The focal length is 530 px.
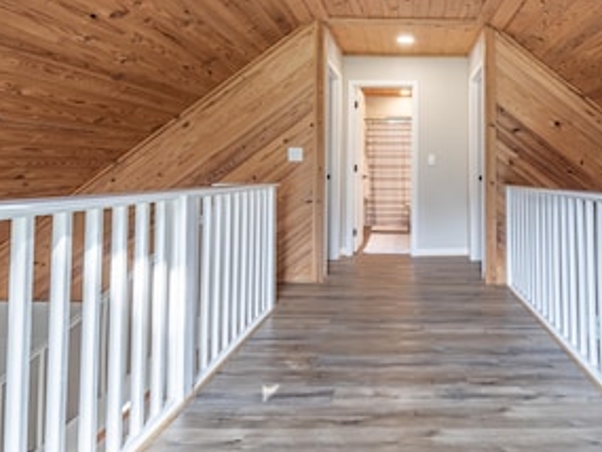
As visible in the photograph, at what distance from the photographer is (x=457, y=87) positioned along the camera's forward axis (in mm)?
5507

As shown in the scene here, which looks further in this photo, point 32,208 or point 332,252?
point 332,252

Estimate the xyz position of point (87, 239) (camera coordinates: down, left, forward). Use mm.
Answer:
(36, 555, 1512)

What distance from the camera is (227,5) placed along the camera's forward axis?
3.37m

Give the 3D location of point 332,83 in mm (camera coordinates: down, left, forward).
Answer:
(-1382, -347, 5167)

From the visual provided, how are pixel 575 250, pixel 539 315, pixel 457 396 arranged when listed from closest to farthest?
pixel 457 396 < pixel 575 250 < pixel 539 315

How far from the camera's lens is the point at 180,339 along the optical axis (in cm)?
208

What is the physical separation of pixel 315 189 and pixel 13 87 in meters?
2.20

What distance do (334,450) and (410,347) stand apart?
3.53ft

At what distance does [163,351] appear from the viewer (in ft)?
6.56

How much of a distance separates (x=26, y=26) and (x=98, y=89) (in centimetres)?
91

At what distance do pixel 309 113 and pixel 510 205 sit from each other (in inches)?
69.0

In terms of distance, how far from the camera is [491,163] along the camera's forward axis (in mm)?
4182

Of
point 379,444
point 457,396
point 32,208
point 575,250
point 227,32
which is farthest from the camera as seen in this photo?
point 227,32

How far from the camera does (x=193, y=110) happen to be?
4543 millimetres

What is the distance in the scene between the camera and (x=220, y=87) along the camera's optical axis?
14.8ft

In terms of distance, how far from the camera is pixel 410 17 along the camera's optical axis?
4.07 m

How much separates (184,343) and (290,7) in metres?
2.71

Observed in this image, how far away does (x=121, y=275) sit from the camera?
1721 mm

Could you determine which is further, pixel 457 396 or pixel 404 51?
pixel 404 51

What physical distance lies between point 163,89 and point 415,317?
2.37 meters

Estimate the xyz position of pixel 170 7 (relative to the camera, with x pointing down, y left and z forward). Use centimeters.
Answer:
(-118, 68, 299)

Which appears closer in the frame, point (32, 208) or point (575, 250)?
point (32, 208)
